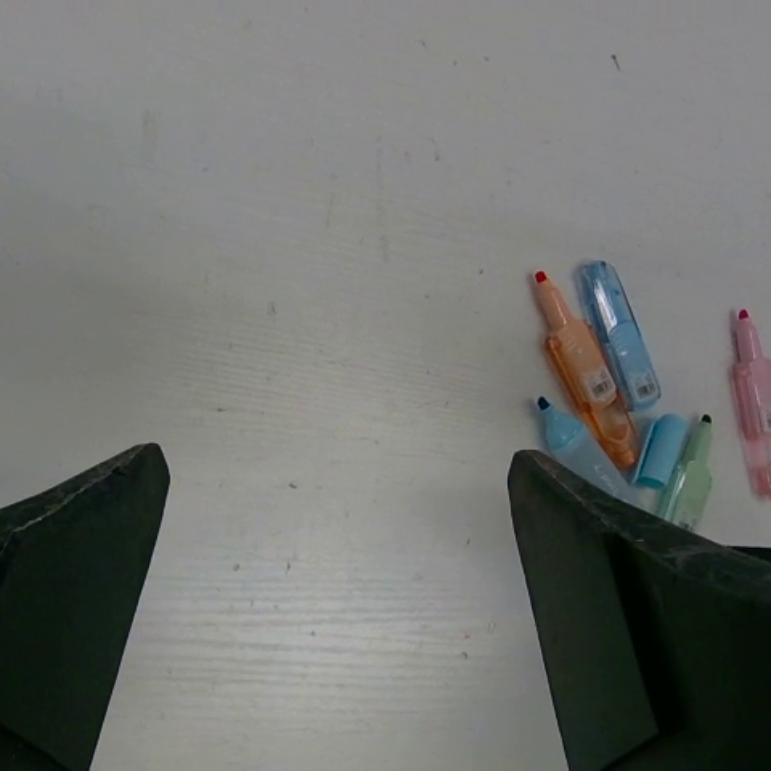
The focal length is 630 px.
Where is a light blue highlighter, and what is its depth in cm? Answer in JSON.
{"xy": [606, 305], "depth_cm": 34.0}
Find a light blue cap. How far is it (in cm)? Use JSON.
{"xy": [664, 440], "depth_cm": 34.0}
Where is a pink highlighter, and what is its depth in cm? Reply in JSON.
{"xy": [752, 376], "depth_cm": 37.3}
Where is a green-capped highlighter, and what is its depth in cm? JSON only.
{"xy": [681, 505], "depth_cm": 35.4}
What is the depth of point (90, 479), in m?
0.119
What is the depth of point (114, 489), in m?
0.121
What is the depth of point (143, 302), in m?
0.270
